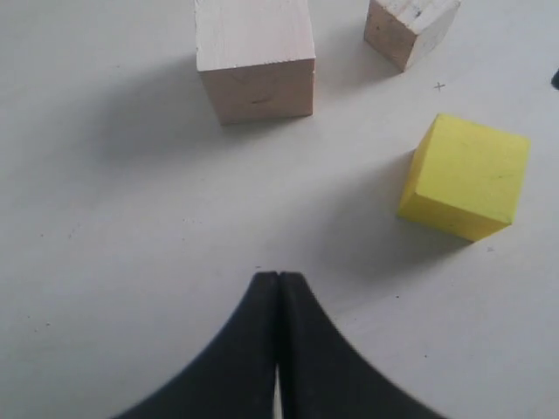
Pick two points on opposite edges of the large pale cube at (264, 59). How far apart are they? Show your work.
Actual size ~ 7.8 cm
Opposite edges: (197, 62), (314, 58)
Apparent size = sqrt((314 - 197)**2 + (62 - 58)**2) = 117 px
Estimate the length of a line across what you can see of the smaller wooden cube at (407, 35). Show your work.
Actual size ~ 6.1 cm
Opposite edges: (365, 35), (444, 35)
Apparent size = 444 - 365 = 79 px
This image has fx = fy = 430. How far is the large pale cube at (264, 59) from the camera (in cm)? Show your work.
Distance from the camera = focal length * actual size / apparent size = 430 * 7.8 / 117 = 28.7 cm
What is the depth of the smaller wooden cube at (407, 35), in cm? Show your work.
Distance from the camera = focal length * actual size / apparent size = 430 * 6.1 / 79 = 33.2 cm
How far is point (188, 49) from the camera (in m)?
0.38
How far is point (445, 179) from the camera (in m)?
0.27
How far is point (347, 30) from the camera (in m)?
0.37
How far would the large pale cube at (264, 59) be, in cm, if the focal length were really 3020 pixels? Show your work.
Distance from the camera = focal length * actual size / apparent size = 3020 * 7.8 / 117 = 201.3 cm
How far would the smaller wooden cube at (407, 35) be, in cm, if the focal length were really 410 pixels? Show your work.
Distance from the camera = focal length * actual size / apparent size = 410 * 6.1 / 79 = 31.7 cm
